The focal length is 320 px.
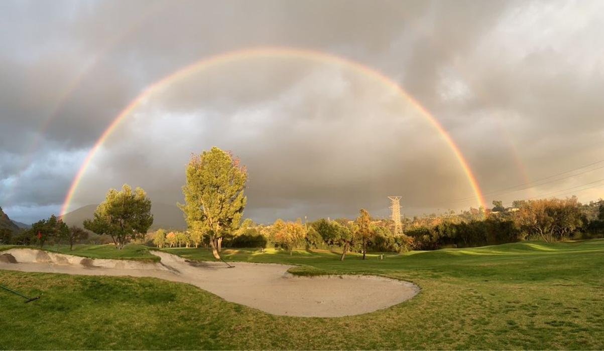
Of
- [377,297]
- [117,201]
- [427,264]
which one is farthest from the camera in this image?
[117,201]

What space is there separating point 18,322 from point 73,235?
79954 millimetres

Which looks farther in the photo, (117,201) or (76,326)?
(117,201)

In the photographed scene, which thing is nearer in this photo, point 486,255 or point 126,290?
point 126,290

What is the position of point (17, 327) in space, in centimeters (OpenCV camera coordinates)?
(-815, 437, 911)

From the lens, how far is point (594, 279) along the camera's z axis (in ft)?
50.2

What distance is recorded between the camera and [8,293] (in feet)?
37.5

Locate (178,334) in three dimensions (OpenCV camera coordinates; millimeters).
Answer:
(-3785, 4870, 9734)

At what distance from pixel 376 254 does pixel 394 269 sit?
40.0 m

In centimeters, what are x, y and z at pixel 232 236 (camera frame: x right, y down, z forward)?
(-987, 870, 4491)

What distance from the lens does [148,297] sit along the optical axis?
13.0m

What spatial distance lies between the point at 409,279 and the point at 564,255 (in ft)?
58.7

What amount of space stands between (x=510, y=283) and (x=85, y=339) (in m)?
18.3

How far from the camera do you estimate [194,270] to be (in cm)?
2895

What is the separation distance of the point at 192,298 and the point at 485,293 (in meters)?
12.7

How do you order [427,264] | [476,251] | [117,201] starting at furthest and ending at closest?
[117,201]
[476,251]
[427,264]

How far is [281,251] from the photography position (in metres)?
68.5

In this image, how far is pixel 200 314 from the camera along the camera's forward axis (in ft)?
38.2

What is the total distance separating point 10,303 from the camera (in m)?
10.7

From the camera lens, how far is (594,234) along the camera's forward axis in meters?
79.0

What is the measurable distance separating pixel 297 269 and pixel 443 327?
682 inches

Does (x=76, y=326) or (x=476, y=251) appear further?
(x=476, y=251)

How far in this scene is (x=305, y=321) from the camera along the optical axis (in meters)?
11.4
